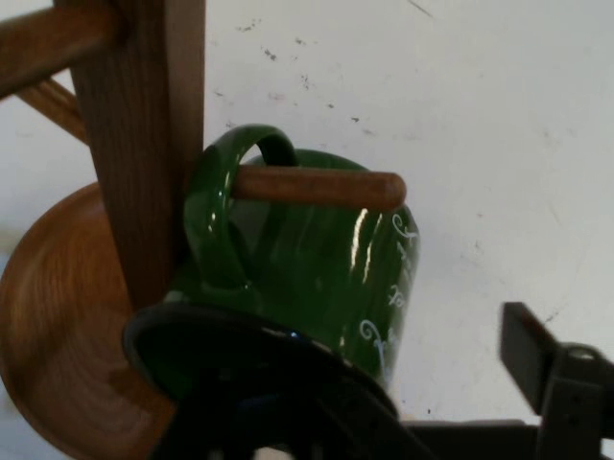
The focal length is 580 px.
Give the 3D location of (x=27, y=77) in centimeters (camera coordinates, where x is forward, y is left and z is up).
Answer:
(8.0, 3.8, 2.1)

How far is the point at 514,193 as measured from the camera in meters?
0.363

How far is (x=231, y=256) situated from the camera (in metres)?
0.154

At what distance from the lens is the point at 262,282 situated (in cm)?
16.3

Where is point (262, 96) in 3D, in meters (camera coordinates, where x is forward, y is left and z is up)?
(0.369, 0.029, 0.085)

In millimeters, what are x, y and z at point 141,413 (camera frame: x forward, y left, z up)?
(252, 72, -80)

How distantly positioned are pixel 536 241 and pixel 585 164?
76mm

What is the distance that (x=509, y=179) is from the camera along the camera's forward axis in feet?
1.205

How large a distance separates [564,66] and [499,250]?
0.566ft

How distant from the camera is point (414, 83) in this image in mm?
395

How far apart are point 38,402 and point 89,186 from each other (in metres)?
0.105

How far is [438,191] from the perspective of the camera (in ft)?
1.165

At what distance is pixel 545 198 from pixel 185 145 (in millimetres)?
283

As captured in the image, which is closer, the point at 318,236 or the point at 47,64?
the point at 47,64

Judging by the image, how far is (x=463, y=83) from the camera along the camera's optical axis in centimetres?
40.2

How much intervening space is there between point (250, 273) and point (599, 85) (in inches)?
14.25

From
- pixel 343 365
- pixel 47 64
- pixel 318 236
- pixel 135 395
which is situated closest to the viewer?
pixel 47 64

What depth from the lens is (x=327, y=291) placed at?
0.165 metres

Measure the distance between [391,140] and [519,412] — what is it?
0.573ft

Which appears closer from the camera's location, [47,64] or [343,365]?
[47,64]

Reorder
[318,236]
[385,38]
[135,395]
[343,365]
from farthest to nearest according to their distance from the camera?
[385,38] > [135,395] > [318,236] > [343,365]

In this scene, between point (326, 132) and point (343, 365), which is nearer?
point (343, 365)

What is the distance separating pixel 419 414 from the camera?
0.943ft
